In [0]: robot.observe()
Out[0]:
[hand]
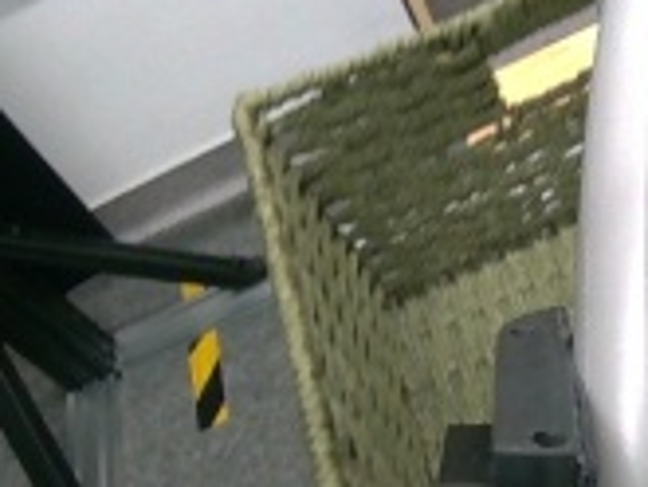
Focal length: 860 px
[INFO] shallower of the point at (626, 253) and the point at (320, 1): The point at (626, 253)
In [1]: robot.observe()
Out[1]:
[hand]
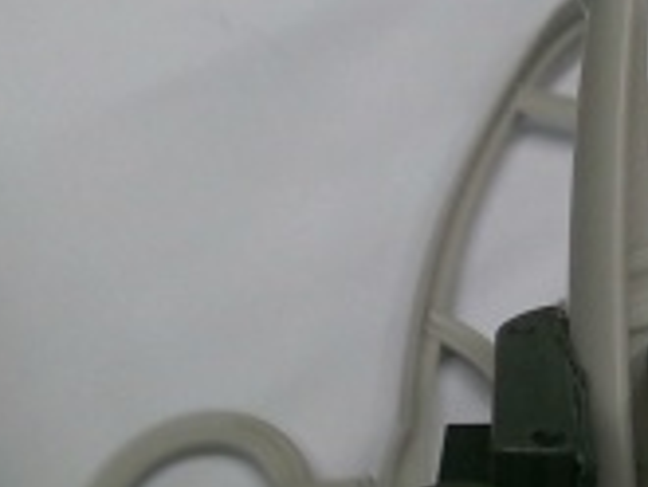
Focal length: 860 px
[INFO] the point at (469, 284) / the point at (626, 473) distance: 199 mm
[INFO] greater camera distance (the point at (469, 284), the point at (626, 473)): The point at (469, 284)
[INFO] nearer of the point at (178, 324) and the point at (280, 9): The point at (178, 324)
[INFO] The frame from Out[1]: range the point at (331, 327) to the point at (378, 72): 123 mm
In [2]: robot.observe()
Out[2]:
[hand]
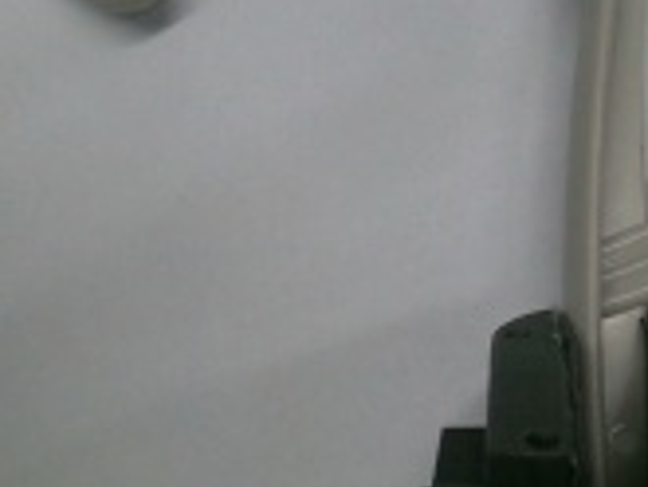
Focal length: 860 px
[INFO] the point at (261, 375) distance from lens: 116 mm
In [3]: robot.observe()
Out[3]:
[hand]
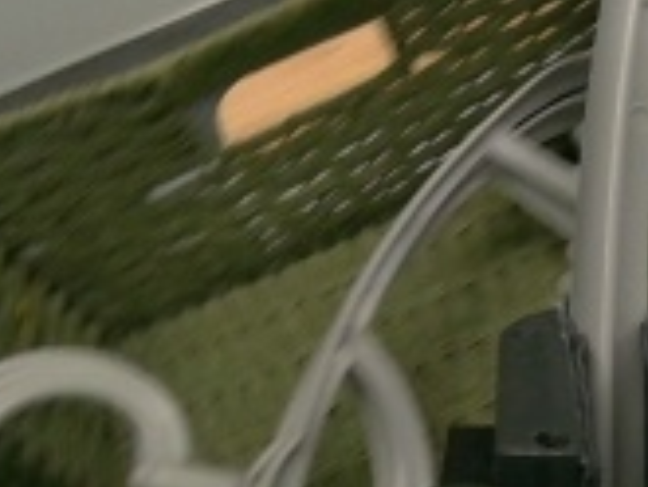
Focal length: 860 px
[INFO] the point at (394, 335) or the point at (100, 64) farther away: The point at (100, 64)
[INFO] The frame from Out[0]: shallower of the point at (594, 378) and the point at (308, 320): The point at (594, 378)
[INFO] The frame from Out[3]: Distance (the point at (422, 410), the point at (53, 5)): 1267 mm
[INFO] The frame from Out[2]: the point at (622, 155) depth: 95 mm
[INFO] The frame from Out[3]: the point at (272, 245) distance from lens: 379 mm
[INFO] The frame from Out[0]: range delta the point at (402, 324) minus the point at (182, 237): -1200 mm
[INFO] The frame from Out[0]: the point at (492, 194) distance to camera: 352 mm
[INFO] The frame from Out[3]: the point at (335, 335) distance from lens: 286 mm
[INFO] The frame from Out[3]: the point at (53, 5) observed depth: 1441 mm
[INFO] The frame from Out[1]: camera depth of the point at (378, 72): 353 mm
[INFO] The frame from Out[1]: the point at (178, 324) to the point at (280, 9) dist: 161 mm
